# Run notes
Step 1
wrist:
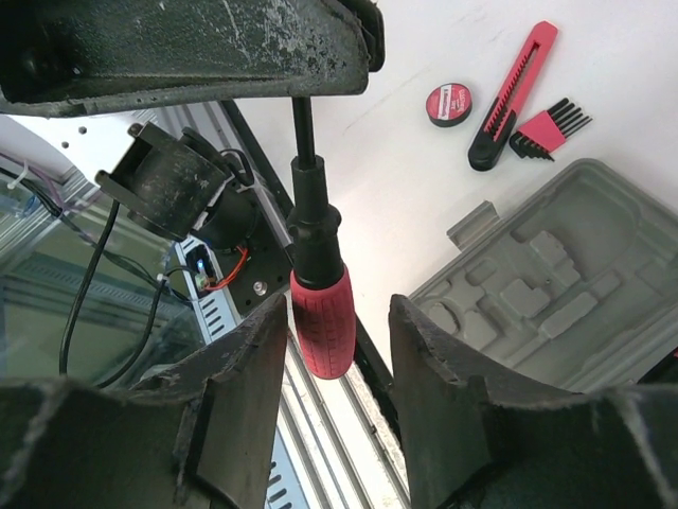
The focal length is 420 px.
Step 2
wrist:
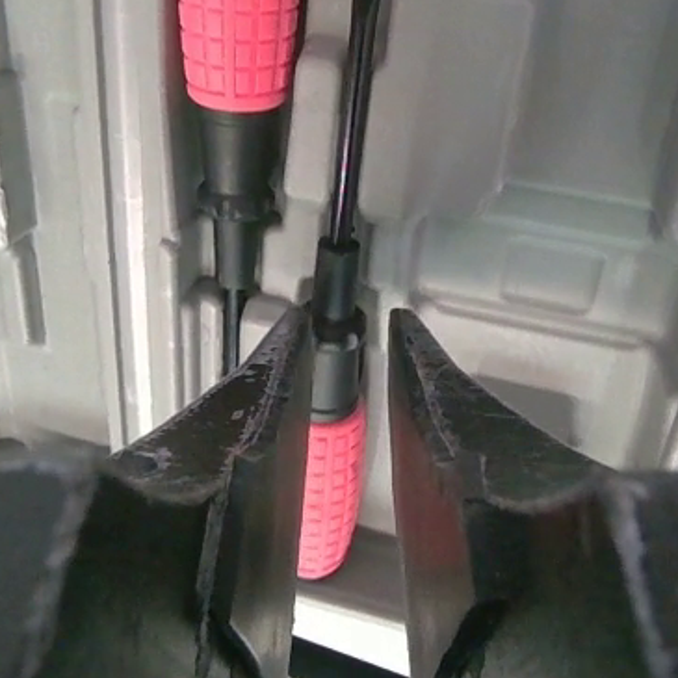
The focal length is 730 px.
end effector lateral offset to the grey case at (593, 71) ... 1.7 inches right
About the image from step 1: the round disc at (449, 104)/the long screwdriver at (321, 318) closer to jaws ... the long screwdriver
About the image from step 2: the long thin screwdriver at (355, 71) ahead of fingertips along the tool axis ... 1.0 inches
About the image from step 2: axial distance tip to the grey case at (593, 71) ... 0.9 inches
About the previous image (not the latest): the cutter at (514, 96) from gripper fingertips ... 12.4 inches
